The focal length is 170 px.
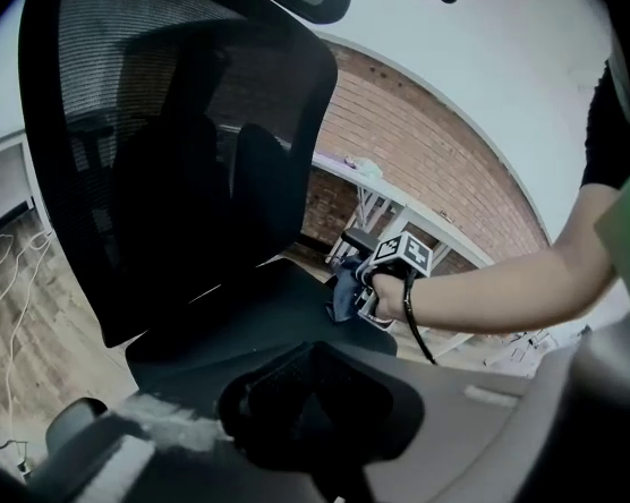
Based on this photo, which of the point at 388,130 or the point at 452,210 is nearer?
the point at 388,130

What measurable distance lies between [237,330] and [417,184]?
1354mm

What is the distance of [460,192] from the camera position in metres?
1.061

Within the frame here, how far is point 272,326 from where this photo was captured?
0.342m

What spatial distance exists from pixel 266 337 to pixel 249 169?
31.6 centimetres

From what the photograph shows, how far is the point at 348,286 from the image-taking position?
0.397m

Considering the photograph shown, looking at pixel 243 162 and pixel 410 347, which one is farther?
pixel 410 347

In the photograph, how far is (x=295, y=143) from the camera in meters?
0.299

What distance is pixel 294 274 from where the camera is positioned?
486mm

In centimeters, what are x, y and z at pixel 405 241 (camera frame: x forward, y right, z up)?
(26.8, 15.1, 1.7)

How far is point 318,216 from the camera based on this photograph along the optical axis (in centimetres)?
131.9

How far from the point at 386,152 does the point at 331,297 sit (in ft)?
3.447

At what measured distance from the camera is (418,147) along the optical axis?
0.959 m

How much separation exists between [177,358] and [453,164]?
166.2 centimetres

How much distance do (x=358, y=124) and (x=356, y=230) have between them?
916 mm

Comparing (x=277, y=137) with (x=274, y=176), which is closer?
(x=277, y=137)

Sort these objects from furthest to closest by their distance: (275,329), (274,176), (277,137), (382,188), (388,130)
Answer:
1. (388,130)
2. (382,188)
3. (275,329)
4. (274,176)
5. (277,137)

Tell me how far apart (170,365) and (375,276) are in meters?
0.393

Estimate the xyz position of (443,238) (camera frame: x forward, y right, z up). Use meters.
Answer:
(0.681, 0.587, 0.064)

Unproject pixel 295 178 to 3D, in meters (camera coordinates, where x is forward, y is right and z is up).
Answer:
(0.343, -0.041, 0.154)

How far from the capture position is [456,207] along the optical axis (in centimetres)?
113.3

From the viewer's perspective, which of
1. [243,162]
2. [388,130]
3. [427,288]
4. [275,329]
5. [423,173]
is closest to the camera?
[427,288]

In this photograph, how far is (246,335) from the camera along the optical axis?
0.304m
